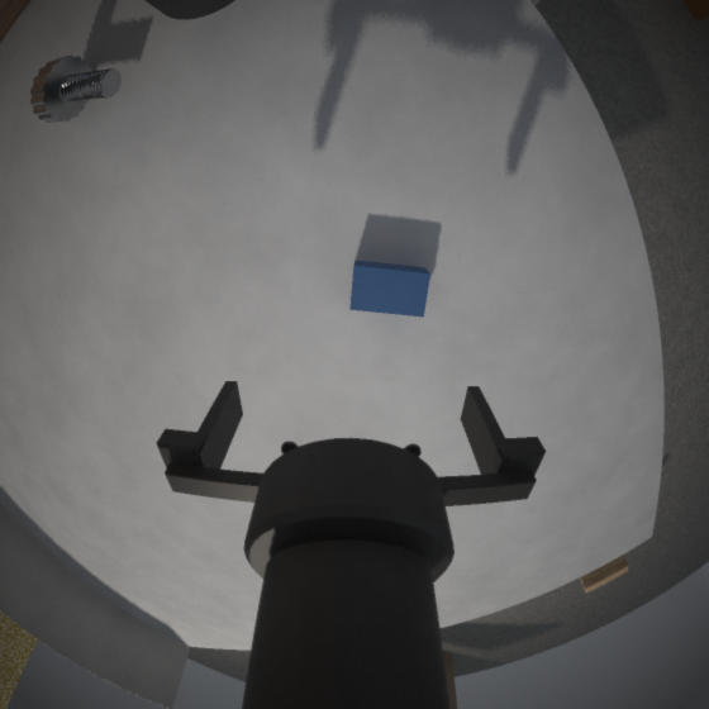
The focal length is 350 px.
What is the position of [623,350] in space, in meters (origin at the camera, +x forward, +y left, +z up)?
(0.214, -0.207, 0.003)

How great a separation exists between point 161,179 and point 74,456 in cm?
31.9

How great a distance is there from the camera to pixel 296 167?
0.578 feet

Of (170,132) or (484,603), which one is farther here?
(484,603)

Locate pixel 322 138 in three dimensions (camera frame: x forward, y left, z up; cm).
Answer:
(16.8, 1.8, 12.0)

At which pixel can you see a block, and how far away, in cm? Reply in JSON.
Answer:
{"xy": [389, 289], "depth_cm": 18.7}

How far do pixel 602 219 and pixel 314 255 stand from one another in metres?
0.19

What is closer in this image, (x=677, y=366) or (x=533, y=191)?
(x=533, y=191)

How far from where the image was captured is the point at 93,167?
0.561ft

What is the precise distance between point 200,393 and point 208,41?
24.5 centimetres

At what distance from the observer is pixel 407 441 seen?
9.98 inches

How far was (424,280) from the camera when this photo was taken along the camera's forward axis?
0.604 ft

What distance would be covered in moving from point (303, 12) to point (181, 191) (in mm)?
135

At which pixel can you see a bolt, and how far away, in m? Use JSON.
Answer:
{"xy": [70, 89], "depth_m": 0.119}

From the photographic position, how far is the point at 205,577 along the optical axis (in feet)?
1.24

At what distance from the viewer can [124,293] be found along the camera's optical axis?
211 mm

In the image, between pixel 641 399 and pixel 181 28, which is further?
pixel 641 399

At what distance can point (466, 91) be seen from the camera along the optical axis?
0.497ft

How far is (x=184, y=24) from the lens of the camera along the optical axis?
0.13m
